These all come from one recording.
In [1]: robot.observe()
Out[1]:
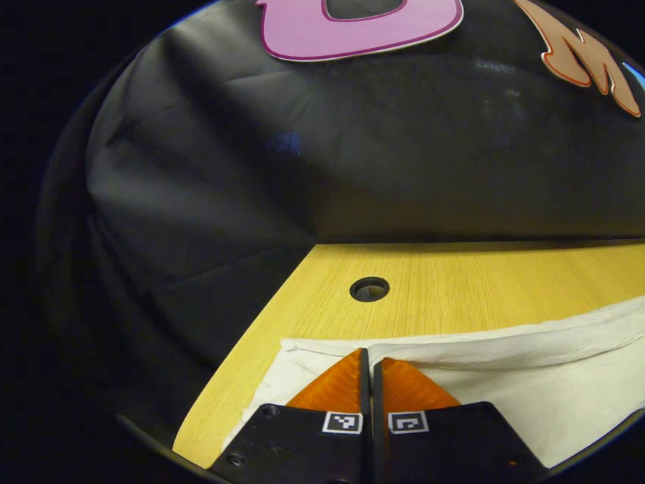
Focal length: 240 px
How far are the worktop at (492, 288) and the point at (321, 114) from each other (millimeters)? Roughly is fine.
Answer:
Roughly 352 millimetres.
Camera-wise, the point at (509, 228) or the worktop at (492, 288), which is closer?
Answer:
The worktop at (492, 288).
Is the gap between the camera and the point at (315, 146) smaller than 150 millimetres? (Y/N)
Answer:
N.
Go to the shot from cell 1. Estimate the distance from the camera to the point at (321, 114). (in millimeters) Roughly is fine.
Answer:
Roughly 277 millimetres.
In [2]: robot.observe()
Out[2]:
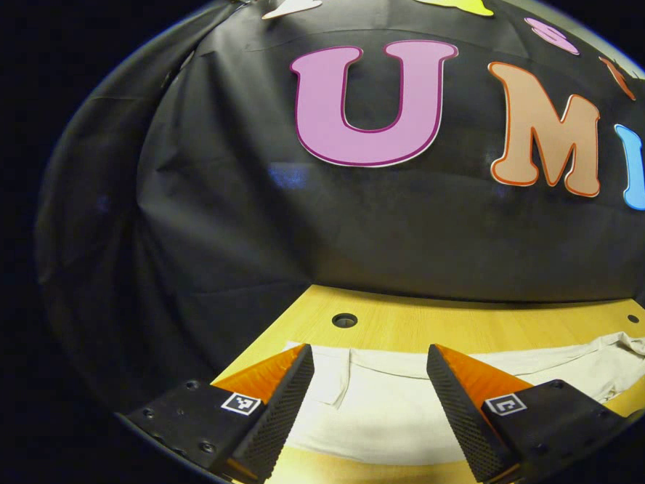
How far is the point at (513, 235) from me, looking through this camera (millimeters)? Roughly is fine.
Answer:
Roughly 342 millimetres.
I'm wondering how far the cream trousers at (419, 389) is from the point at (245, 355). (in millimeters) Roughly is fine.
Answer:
Roughly 299 millimetres.
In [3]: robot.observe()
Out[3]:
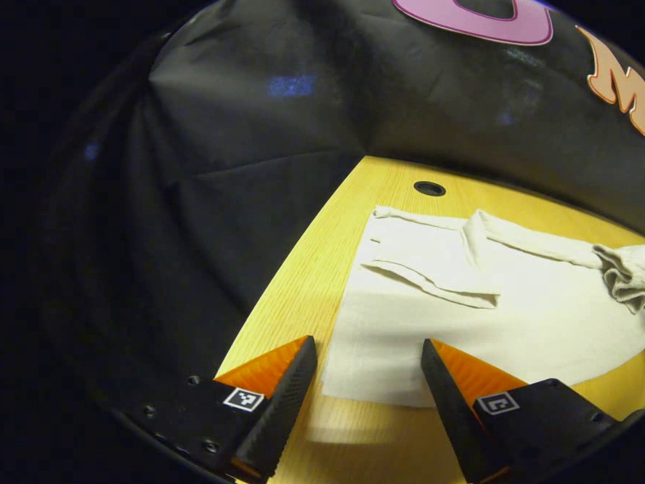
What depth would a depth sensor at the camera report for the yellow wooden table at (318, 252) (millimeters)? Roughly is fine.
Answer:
Roughly 239 millimetres.
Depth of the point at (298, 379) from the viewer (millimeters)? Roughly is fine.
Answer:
Roughly 106 millimetres.
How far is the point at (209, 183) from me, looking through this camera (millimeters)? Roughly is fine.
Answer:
Roughly 446 millimetres.
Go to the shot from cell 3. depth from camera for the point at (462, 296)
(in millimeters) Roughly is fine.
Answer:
Roughly 169 millimetres.
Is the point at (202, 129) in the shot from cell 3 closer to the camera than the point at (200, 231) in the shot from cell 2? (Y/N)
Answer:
Y.
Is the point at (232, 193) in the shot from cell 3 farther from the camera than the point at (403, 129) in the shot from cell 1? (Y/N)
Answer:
Y.
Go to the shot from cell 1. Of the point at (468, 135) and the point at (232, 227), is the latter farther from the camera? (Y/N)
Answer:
Y.
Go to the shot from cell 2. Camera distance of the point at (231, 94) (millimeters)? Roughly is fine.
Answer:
Roughly 417 millimetres.
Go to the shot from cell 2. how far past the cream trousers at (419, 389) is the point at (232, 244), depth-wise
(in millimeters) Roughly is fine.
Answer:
Roughly 302 millimetres.
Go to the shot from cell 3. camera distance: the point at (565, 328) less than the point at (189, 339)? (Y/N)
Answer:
Y.
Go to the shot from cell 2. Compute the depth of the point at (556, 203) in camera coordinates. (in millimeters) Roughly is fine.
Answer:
Roughly 277 millimetres.
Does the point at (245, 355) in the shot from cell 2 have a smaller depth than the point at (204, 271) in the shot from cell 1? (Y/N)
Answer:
Y.
